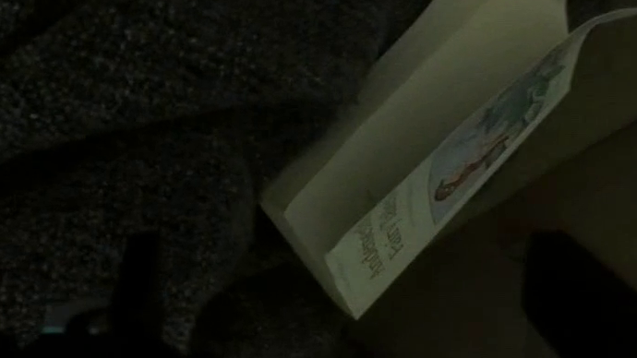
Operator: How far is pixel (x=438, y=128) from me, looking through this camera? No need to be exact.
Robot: 35 cm
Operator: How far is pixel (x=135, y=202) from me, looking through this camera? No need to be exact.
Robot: 24 cm
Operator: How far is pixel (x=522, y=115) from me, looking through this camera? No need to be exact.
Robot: 42 cm
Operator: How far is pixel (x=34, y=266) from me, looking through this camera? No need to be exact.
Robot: 22 cm
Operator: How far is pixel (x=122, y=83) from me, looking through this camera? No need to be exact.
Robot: 22 cm
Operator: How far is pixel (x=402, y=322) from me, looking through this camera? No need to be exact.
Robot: 55 cm
